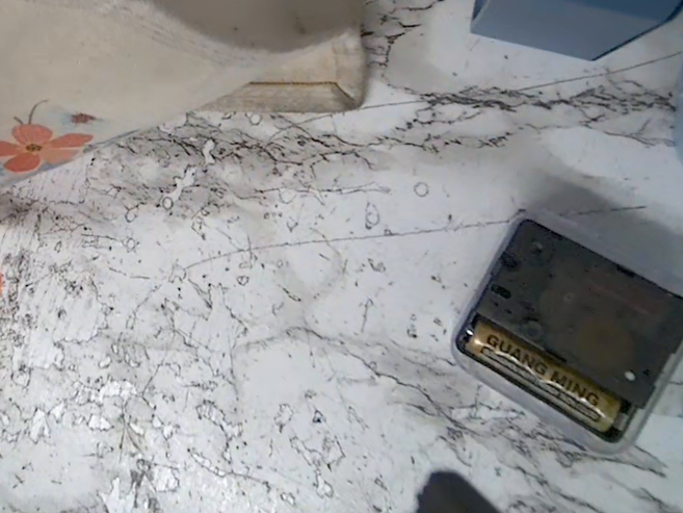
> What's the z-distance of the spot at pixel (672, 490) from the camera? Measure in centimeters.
~31.4 centimeters
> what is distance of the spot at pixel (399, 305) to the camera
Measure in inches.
~12.6 inches
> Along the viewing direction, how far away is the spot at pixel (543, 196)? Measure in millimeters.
~314 millimeters
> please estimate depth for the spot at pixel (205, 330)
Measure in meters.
~0.331 meters
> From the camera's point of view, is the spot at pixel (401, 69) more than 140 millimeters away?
Yes
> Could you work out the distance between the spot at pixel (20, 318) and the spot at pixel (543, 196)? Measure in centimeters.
~24.8 centimeters
